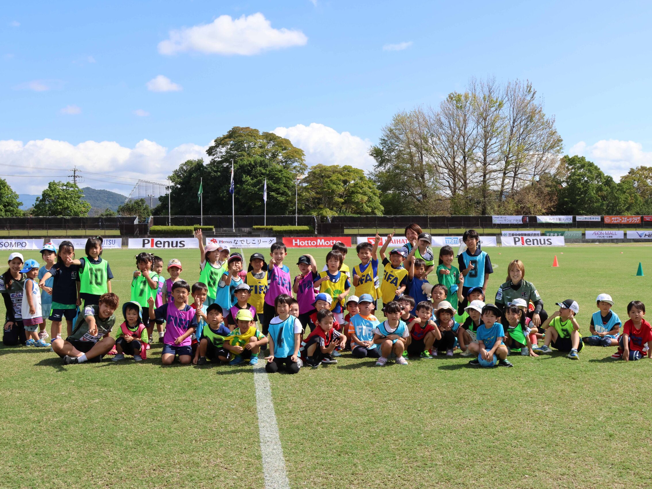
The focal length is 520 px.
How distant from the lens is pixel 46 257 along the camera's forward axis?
7228mm

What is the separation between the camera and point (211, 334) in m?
6.54

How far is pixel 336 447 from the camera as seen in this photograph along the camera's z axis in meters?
4.01

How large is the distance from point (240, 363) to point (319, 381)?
49.6 inches

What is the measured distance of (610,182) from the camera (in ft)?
210

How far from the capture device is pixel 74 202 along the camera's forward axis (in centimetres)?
7033

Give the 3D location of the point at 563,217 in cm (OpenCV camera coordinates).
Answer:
(2226, -255, 4926)

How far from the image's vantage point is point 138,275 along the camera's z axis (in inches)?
293

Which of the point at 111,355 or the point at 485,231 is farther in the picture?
the point at 485,231

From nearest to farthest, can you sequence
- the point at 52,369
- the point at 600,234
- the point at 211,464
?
1. the point at 211,464
2. the point at 52,369
3. the point at 600,234

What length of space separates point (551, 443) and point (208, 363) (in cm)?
408

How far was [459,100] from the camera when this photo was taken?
52150mm

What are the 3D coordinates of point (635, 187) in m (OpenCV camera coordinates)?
(46.26, -8.56, 78.79)

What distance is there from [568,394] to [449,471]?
2.30m

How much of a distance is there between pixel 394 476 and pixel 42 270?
6688 mm

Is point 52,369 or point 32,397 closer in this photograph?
point 32,397

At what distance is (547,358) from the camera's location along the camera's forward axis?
22.1ft

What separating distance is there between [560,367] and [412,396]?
2.22 meters

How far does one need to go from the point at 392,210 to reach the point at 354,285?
52967 mm

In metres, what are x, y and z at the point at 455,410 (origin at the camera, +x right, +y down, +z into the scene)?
(1.19, 1.52, 4.80)

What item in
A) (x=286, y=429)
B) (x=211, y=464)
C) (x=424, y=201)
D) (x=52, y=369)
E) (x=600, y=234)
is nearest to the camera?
(x=211, y=464)

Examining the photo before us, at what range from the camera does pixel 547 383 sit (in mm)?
5638

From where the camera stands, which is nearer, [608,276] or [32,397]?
[32,397]
